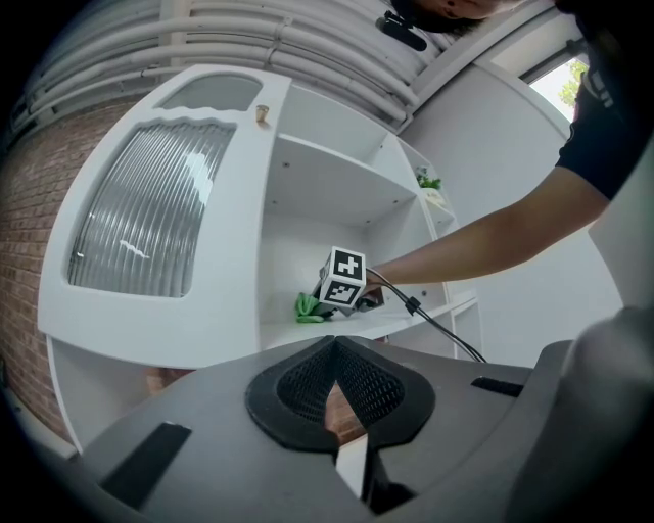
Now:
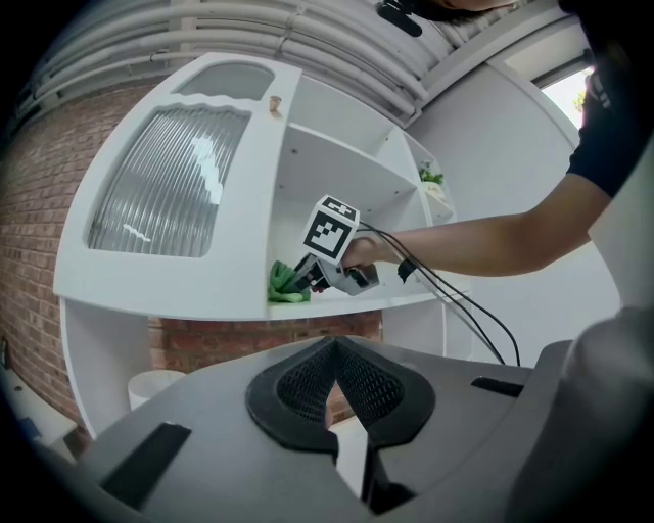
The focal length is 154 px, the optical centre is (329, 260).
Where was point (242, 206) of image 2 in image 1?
[226, 228]
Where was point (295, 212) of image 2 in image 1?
[290, 230]
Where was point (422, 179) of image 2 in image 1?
[420, 185]
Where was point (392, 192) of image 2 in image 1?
[391, 201]
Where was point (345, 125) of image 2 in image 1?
[339, 135]
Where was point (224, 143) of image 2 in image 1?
[207, 158]
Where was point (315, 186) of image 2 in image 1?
[310, 200]
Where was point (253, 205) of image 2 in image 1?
[239, 226]
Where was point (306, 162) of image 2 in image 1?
[299, 175]
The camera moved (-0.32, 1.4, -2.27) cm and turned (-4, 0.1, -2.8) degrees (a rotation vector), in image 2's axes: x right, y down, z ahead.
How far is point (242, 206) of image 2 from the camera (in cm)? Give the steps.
Match in image 1: (226, 228)
Lens distortion: too large to triangulate
Depth by eye ≈ 15.5 cm
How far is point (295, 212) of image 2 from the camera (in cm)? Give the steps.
Match in image 1: (290, 230)
Lens distortion: small
With the camera's turn undone = (290, 230) rotated by (4, -0.1, 2.8) degrees = (291, 217)
Shift in y = 217 − 212 = 5 px, too small to triangulate
Depth by eye ≈ 46.6 cm
